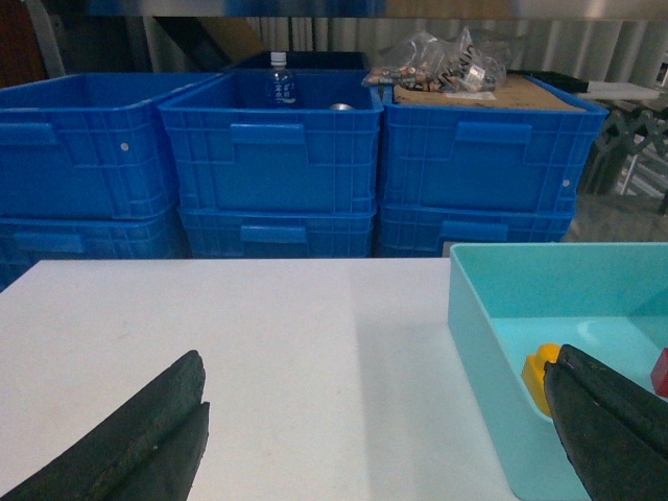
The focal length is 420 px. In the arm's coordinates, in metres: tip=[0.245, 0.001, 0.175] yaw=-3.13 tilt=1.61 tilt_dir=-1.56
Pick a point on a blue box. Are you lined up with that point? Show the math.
Blue box: at (486, 344)
Going straight down, the gripper lands: below the picture
Offset right in the picture ≈ 0.111 m
Offset up in the picture ≈ 0.199 m
Picture right, in the arm's axes = (cos(yaw), sin(yaw)) = (cos(-3.13), sin(-3.13)) = (-1.000, -0.012)
Picture up, in the arm's axes = (-sin(yaw), cos(yaw)) = (0.012, -1.000)
Move = offset right · picture right + offset up · picture up = 0.111 · (-1.000, -0.012) + 0.199 · (0.012, -1.000) = (-0.109, -0.200) m
Goal = tip + move = (0.245, 0.001) + (-0.109, -0.200) = (0.136, -0.199) m
Length of the move = √((-0.109)² + (-0.200)²) = 0.228 m
Lined up (within 0.02 m)? 0.228 ≥ 0.02, so no
